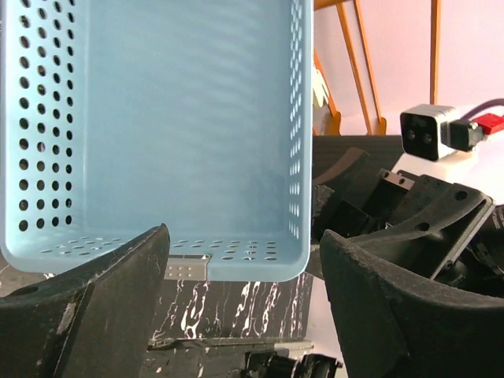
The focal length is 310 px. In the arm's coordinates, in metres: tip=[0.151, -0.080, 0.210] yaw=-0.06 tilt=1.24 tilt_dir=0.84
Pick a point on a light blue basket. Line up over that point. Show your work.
Light blue basket: pixel (153, 112)
Spot straight below the gripper: (41, 210)
Error right in the picture ≈ 0.076 m
Error up in the picture ≈ 0.086 m
Picture right, in the arm's axes = (cos(yaw), sin(yaw)) = (cos(-0.06), sin(-0.06)) = (0.998, -0.060)
Picture up, in the arm's axes = (-sin(yaw), cos(yaw)) = (0.060, 0.998)
Move = error right * picture right + error up * picture up = 0.076 * (0.998, -0.060) + 0.086 * (0.060, 0.998) = (0.081, 0.081) m
New position = tip + move = (0.151, -0.080) + (0.081, 0.081) = (0.232, 0.001) m
Distance to move = sqrt(0.081^2 + 0.081^2) = 0.115 m
Already lined up (within 0.02 m)? 0.115 >= 0.02, so no
